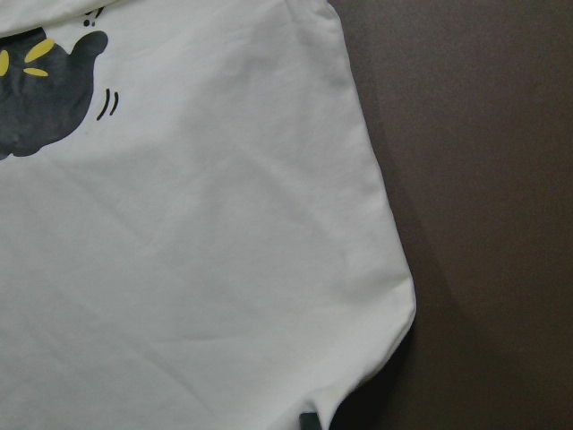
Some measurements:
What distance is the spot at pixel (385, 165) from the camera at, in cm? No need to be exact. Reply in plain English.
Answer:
From the lens, the spot at pixel (385, 165) is about 22 centimetres away.
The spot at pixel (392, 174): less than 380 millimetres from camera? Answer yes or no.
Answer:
Yes.
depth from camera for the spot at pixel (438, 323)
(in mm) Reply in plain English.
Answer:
The depth of the spot at pixel (438, 323) is 200 millimetres.
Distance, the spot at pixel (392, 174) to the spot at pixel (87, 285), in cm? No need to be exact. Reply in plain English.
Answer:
Measured in 3D, the distance from the spot at pixel (392, 174) to the spot at pixel (87, 285) is 19 centimetres.
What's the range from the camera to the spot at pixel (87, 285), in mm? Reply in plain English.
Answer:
The camera sees the spot at pixel (87, 285) at a depth of 254 millimetres.
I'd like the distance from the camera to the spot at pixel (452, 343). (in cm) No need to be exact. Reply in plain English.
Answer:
In camera coordinates, the spot at pixel (452, 343) has a depth of 20 centimetres.
